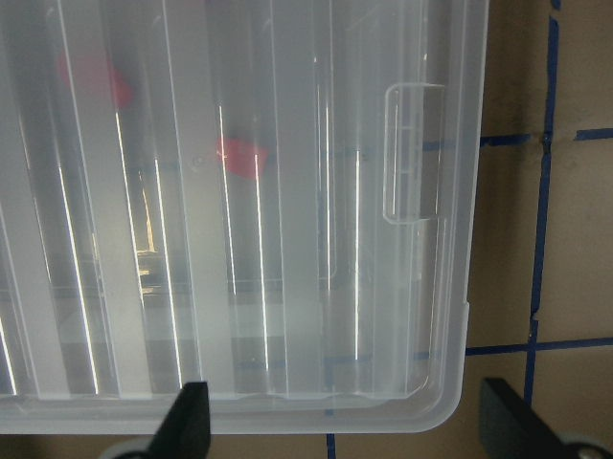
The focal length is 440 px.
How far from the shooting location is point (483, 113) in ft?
1.463

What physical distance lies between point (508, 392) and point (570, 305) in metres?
0.438

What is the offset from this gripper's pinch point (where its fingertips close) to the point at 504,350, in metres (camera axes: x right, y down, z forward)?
(0.214, 0.085, 0.357)

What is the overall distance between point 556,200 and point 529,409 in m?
0.407

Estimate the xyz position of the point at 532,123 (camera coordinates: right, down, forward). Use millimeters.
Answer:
(222, -104, 448)

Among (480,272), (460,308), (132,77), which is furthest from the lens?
(480,272)

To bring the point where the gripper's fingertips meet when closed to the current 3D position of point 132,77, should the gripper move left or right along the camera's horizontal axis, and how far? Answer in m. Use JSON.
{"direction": "left", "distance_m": 0.158}

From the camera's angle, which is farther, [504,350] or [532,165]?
[504,350]

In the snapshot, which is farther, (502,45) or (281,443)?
(281,443)

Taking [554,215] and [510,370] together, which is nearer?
[554,215]

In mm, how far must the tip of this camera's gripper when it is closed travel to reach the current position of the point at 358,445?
446

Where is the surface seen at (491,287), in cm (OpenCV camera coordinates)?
(20.0, 6.8, 49.4)

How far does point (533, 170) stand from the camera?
460mm

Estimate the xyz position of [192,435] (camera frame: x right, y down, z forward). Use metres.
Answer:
(-0.034, 0.059, 0.125)

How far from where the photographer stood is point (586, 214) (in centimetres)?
47.3

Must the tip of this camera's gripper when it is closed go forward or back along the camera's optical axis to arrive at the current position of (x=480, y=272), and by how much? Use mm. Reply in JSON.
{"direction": "forward", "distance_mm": 329}

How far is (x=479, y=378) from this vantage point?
52.7cm

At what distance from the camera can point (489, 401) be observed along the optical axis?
137 millimetres

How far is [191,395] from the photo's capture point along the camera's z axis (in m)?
0.134

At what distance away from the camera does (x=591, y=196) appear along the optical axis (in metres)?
0.468

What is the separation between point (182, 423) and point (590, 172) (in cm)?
48.5

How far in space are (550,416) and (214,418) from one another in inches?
16.46

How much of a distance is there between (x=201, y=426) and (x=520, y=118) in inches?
16.92

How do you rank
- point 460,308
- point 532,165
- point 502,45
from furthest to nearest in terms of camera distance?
point 532,165
point 502,45
point 460,308

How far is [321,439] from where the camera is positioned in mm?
546

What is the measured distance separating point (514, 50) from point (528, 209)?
0.163 meters

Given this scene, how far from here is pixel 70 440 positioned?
1.776ft
